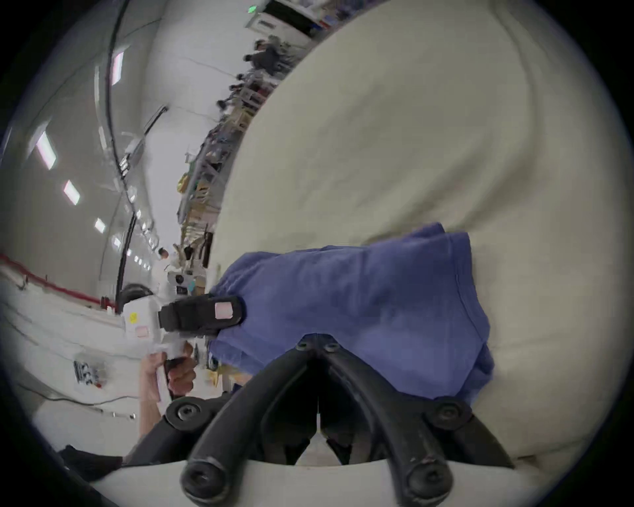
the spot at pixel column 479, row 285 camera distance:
11.0 centimeters
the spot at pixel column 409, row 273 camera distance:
14.4 centimeters
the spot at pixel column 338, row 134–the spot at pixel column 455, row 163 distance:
22.0 centimeters
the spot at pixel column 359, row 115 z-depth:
25.6 centimeters
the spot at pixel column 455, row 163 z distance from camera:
13.6 centimeters
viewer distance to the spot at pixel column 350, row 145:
25.9 centimeters
